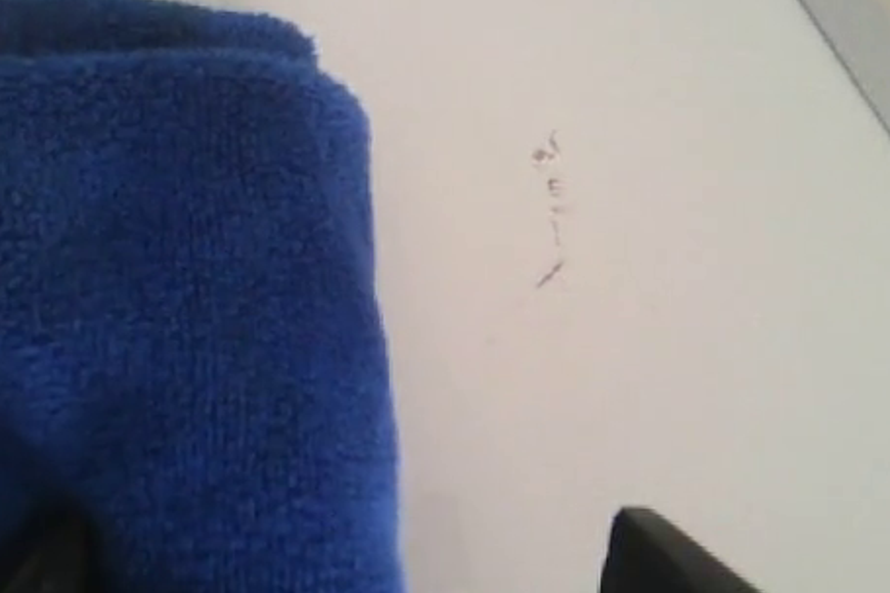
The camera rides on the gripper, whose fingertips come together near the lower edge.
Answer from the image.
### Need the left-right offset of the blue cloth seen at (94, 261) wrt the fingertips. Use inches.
Just about 1.1 inches to the left.

